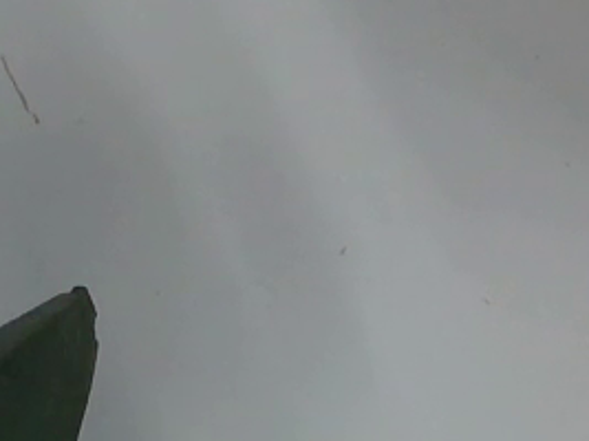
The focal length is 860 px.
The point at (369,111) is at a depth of 30.6cm.
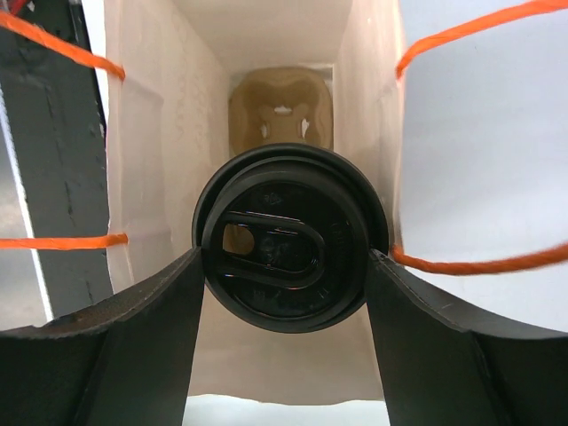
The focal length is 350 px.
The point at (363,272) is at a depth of 14.7cm.
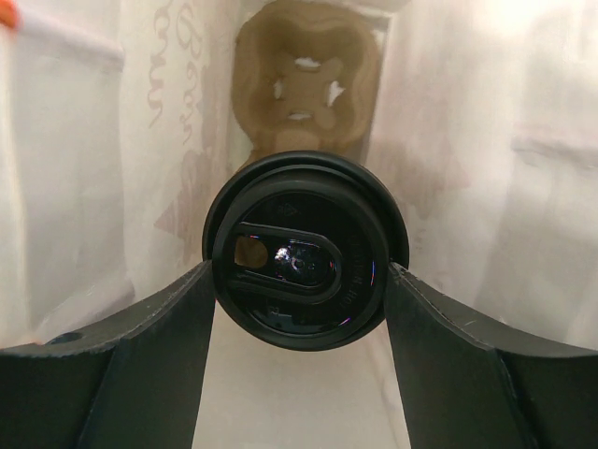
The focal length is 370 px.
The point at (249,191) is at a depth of 14.2cm.
